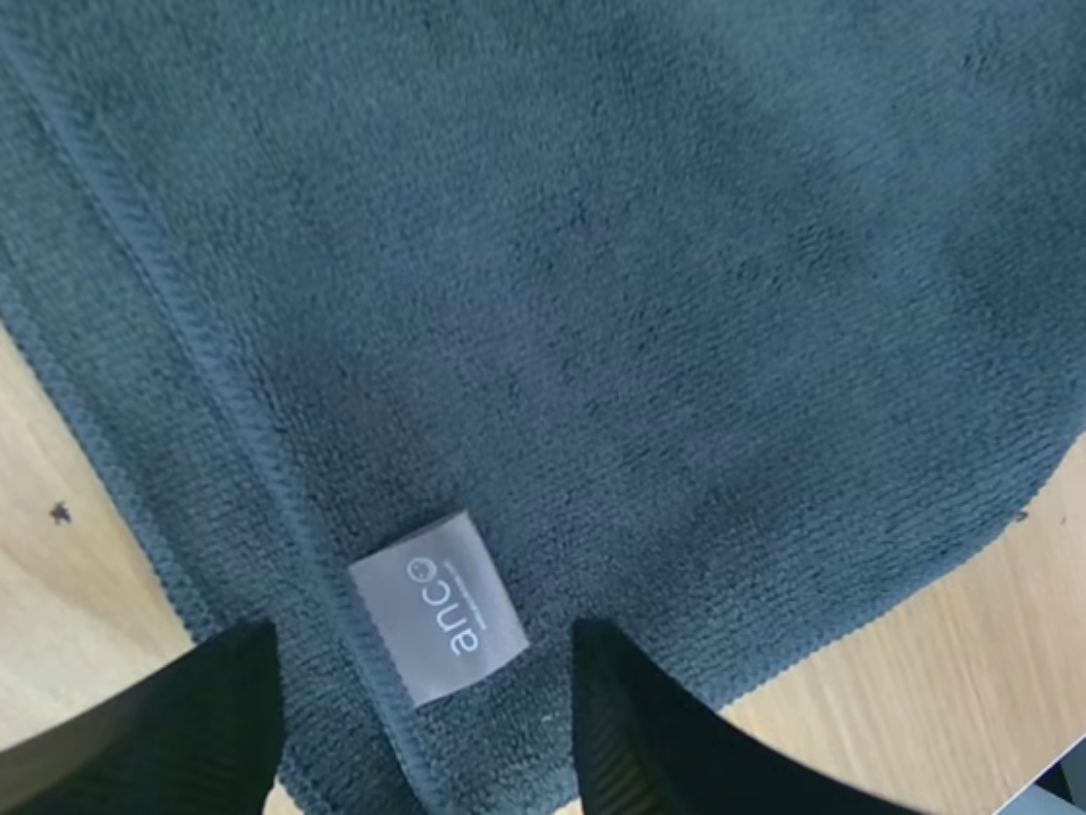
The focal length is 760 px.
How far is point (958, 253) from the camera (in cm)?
17.9
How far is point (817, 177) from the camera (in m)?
0.17
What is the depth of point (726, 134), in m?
0.16
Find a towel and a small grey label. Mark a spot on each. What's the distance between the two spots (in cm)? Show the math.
Towel: pixel (714, 295), depth ≈ 16.1 cm
Small grey label: pixel (435, 592), depth ≈ 14.2 cm
Gap in the image plane ≈ 8.3 cm
Depth gap = 16.1 - 14.2 = 1.9 cm
Total distance = √(gap in the image plane² + depth gap²) = √(8.3² + 1.9²) = 8.5 cm
